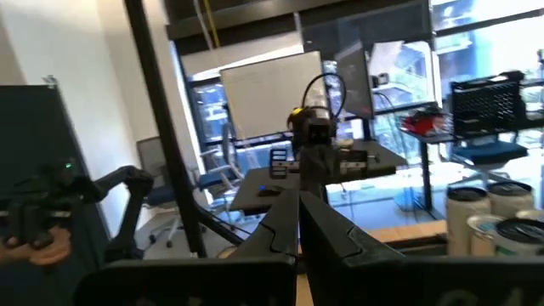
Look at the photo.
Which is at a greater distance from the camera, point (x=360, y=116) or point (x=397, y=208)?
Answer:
Point (x=397, y=208).
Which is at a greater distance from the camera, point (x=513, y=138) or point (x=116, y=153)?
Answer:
Point (x=116, y=153).
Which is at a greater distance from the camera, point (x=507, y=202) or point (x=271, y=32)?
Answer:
Point (x=271, y=32).
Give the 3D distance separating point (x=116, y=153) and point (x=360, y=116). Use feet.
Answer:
9.5ft.
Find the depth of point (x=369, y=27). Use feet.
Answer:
10.9ft.
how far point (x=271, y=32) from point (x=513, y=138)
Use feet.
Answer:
9.4ft.
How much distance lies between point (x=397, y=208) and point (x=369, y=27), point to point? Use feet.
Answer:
7.1ft.
